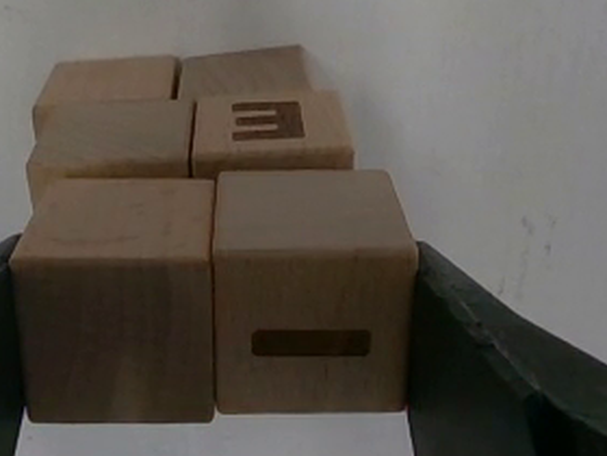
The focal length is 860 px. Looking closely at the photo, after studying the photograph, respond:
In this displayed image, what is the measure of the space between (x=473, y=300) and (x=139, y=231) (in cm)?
5.1

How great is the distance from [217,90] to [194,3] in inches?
1.04

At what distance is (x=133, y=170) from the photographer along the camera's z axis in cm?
15.4

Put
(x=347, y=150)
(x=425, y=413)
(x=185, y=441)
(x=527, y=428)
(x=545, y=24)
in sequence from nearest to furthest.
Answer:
(x=527, y=428) < (x=425, y=413) < (x=347, y=150) < (x=545, y=24) < (x=185, y=441)

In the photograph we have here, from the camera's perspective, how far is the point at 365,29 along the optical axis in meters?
0.205

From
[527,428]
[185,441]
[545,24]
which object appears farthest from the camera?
[185,441]

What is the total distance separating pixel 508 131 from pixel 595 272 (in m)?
0.053

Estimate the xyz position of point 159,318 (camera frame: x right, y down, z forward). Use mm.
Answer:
(-22, 13, 128)

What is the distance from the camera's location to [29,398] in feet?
0.438

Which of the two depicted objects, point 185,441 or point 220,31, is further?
point 185,441

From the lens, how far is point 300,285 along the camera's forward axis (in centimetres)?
12.7

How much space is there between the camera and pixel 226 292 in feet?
0.417

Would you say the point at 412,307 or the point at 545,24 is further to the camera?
the point at 545,24

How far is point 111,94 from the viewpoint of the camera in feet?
0.601

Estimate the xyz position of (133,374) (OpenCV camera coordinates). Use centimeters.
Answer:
(-2.6, 2.2, 13.2)

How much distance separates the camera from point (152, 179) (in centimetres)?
14.7

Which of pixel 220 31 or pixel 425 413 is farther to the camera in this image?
pixel 220 31

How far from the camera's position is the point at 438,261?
13.1cm

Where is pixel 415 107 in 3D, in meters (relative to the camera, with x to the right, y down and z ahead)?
(0.028, -0.031, 0.216)

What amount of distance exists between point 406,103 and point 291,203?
8.6 centimetres

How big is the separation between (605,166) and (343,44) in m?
0.079

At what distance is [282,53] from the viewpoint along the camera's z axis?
20.2cm

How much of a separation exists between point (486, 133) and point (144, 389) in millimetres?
124
